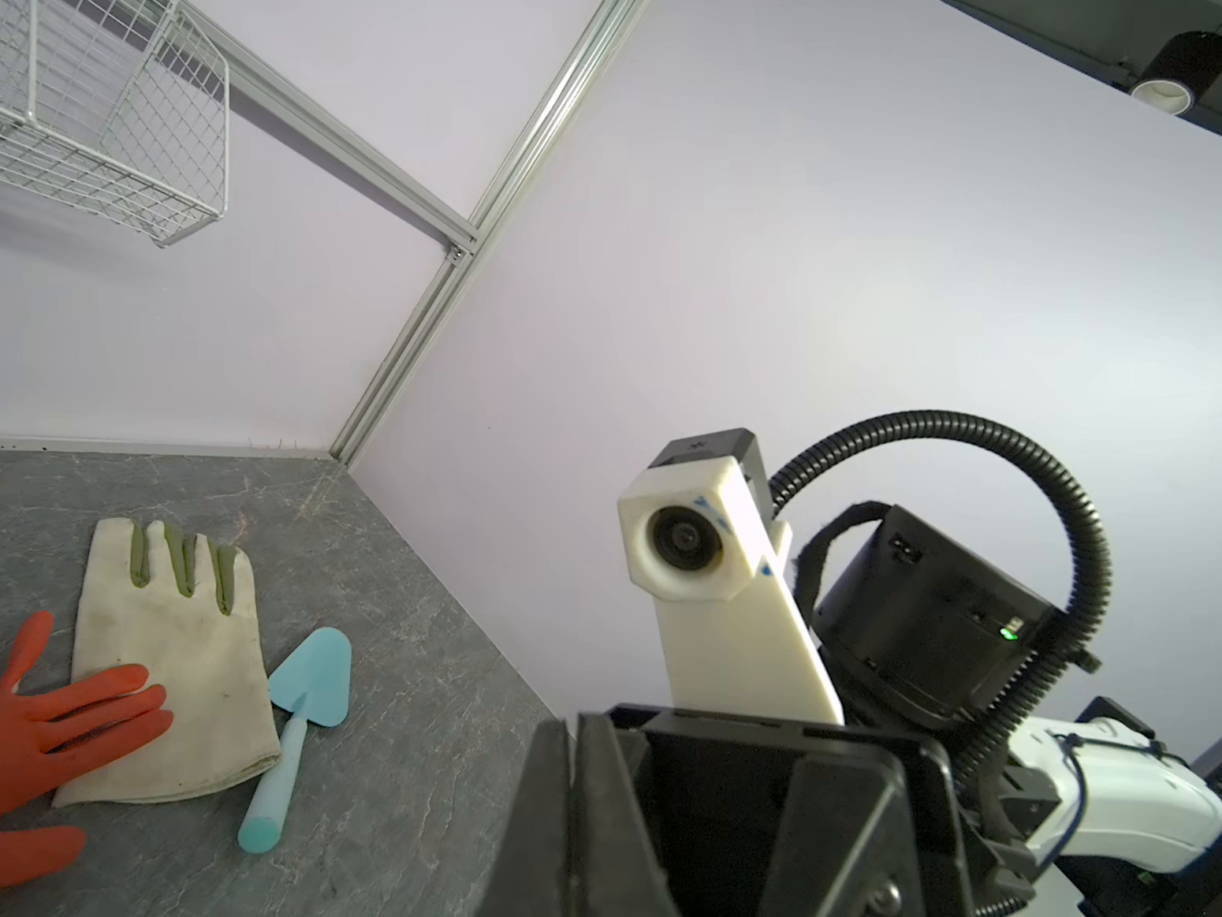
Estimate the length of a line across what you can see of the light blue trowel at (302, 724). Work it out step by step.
True size ≈ 18.1 cm
Edges: (280, 835), (322, 628)
Size in pixels = √((322 - 280)² + (835 - 628)²) = 211 px
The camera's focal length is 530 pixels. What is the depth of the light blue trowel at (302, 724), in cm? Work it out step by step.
Distance from the camera = focal length × true size / size in pixels = 530 × 18.1 / 211 = 45.5 cm
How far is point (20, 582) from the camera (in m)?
0.401
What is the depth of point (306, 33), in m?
0.485
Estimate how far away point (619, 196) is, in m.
0.752
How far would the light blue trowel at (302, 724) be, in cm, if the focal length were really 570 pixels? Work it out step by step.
Distance from the camera = focal length × true size / size in pixels = 570 × 18.1 / 211 = 48.9 cm
